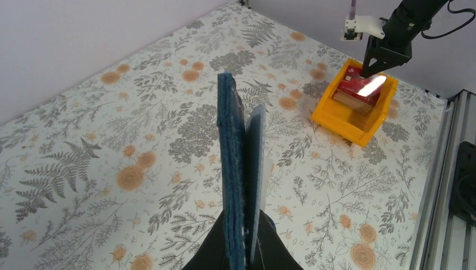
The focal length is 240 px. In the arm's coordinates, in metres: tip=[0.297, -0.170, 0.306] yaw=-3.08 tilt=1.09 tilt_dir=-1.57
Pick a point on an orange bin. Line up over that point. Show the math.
Orange bin: pixel (344, 122)
Going straight down, the gripper lands at: (243, 222)
Gap right in the picture: about 0.232 m
Gap up in the picture: about 0.281 m
Picture right, in the arm's axes = (cos(yaw), sin(yaw)) = (cos(-3.08), sin(-3.08)) = (-0.998, -0.062)
Picture up, in the arm's axes = (-sin(yaw), cos(yaw)) = (0.062, -0.998)
Move = gap right * picture right + gap up * picture up = 0.232 * (-0.998, -0.062) + 0.281 * (0.062, -0.998) = (-0.214, -0.295) m
Target = tip + move = (0.297, -0.170) + (-0.214, -0.295) = (0.083, -0.465) m
Distance to move = sqrt((-0.214)^2 + (-0.295)^2) = 0.364 m
Already lined up (within 0.02 m)? 0.364 >= 0.02, so no
